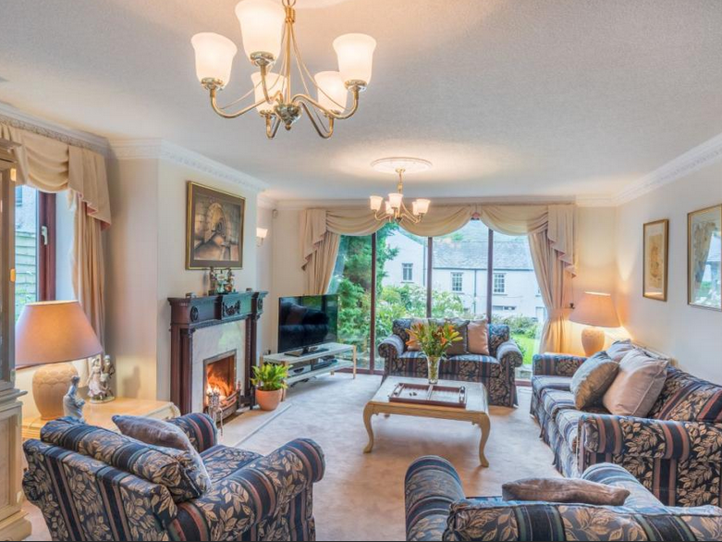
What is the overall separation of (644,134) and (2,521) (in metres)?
4.57

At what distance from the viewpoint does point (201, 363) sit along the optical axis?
158 inches

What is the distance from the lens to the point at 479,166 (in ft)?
13.4

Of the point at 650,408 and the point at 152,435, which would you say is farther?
the point at 650,408

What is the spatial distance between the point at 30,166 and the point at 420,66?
2.63m

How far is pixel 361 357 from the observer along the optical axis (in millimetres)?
6392

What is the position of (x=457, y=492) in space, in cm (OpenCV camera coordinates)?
(39, 89, 173)

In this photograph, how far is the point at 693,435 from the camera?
2.47 meters

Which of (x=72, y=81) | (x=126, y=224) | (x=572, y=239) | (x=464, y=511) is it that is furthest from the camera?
(x=572, y=239)

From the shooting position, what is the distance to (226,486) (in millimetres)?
1847

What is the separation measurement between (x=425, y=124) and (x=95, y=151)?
2593 millimetres

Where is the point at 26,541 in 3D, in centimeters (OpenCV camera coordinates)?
(-118, 96, 155)

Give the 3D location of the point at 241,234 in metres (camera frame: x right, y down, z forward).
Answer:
(-1.29, -0.40, 4.71)

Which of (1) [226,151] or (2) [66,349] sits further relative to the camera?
(1) [226,151]

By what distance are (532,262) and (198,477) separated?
508cm

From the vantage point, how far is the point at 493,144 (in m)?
3.32

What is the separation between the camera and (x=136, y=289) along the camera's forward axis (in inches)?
140

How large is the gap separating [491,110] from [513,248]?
3.62 metres

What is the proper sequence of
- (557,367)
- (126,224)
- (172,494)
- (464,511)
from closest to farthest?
(464,511)
(172,494)
(126,224)
(557,367)

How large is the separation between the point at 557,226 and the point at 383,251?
7.80 feet

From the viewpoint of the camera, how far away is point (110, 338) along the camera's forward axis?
11.9 ft

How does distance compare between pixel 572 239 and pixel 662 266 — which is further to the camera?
pixel 572 239

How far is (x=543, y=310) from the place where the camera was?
5773 mm
